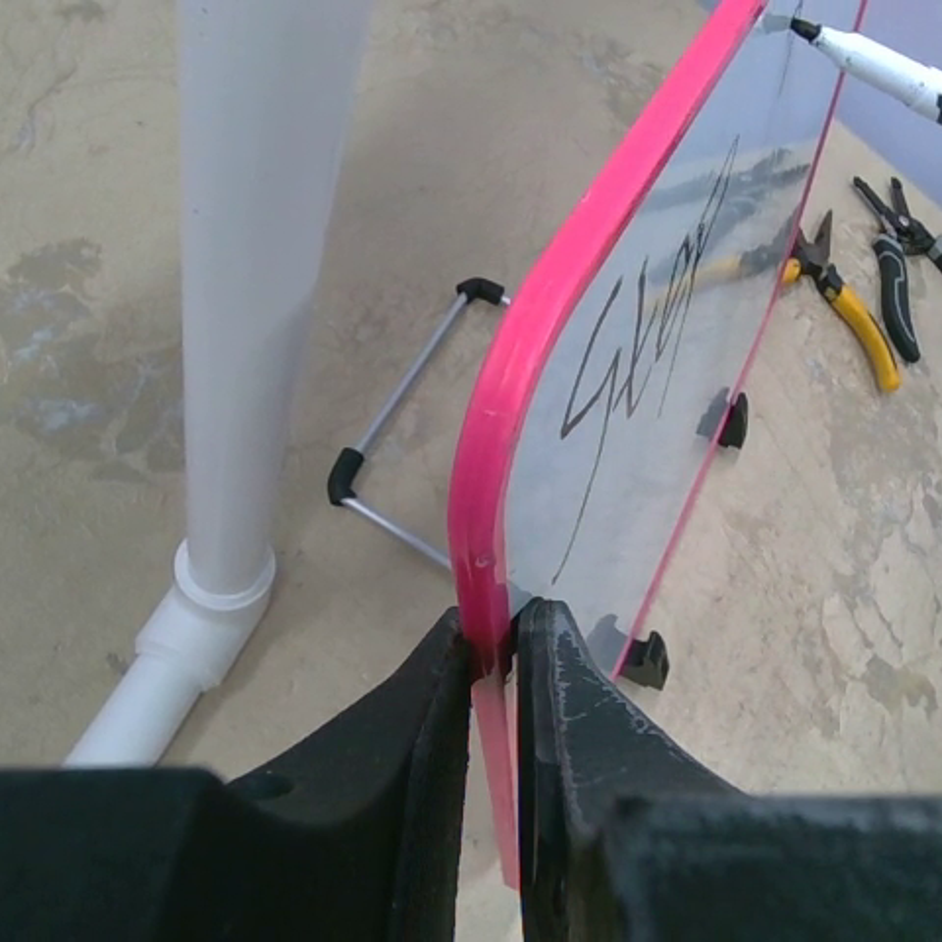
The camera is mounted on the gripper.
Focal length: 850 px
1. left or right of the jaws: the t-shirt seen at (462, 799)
I can't see the t-shirt here.
